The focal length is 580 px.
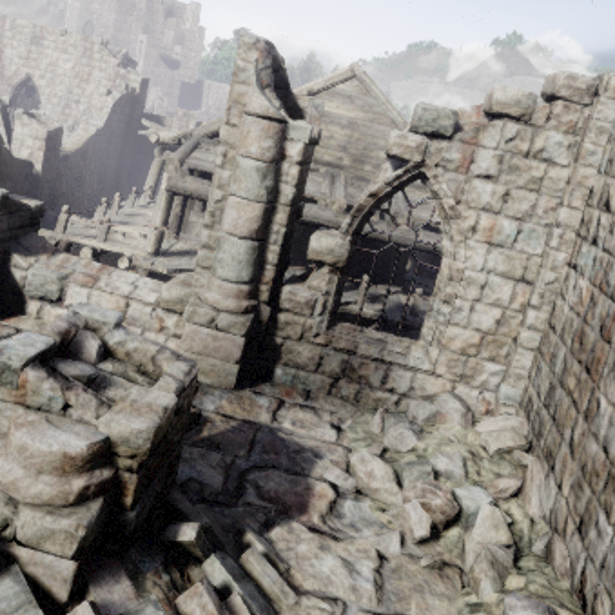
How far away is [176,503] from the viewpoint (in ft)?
19.7

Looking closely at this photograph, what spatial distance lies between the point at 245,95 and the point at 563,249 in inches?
213

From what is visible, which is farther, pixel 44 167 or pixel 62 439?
pixel 44 167

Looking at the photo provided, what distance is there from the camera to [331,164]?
17339 millimetres

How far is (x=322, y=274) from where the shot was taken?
952 cm

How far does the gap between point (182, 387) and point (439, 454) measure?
4.02 m

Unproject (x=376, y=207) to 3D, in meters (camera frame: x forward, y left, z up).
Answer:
(9.39, -1.14, 1.67)

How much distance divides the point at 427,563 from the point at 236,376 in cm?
406

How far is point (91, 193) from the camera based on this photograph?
3010 cm

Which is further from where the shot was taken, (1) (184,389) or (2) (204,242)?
(2) (204,242)

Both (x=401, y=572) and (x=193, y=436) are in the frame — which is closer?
(x=401, y=572)

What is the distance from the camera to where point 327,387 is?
33.1 feet

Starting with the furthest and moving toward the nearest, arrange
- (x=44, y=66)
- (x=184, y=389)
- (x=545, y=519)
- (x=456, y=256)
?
(x=44, y=66)
(x=456, y=256)
(x=545, y=519)
(x=184, y=389)

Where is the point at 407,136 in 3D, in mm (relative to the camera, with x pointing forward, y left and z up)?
(8687, -1543, 2646)

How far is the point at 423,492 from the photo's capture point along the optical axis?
707cm

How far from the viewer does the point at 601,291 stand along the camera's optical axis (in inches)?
288

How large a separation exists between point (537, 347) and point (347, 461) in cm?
356

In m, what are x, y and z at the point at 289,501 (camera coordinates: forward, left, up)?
(7.22, 0.21, -2.29)

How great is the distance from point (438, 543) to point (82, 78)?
3252cm

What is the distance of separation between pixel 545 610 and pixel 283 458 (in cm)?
363

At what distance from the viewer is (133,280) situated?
10.5 meters

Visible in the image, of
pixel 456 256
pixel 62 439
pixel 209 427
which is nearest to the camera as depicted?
pixel 62 439

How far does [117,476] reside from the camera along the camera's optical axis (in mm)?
4816
